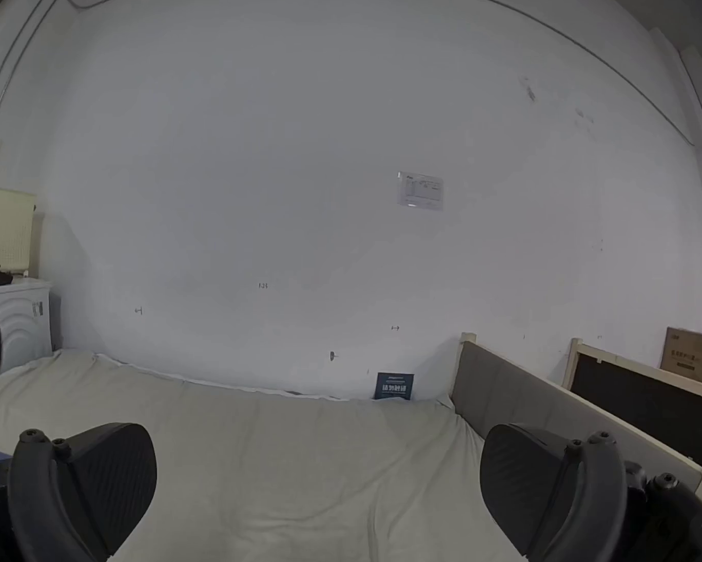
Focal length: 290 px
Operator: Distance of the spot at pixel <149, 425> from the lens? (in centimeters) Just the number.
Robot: 69.7
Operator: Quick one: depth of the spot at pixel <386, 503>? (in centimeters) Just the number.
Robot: 58.3
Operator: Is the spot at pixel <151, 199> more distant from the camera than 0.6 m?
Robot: yes
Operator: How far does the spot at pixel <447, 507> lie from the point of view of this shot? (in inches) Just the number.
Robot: 22.2
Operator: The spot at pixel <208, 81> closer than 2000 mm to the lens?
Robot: yes
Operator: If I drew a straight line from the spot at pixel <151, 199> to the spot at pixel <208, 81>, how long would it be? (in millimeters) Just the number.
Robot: 699
